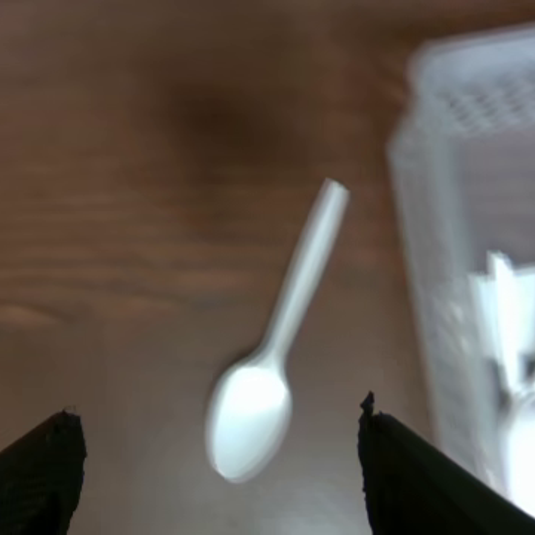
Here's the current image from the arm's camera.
Tell me whether the close spoon near 250,403 is left or right of the end effector.
A) left
B) right
Answer:
B
Along the approach vector, what's the offset from the TCP to the close spoon near 250,403?
A) 1.044 metres
B) 0.267 metres
C) 0.135 metres
D) 0.528 metres
Answer:
C
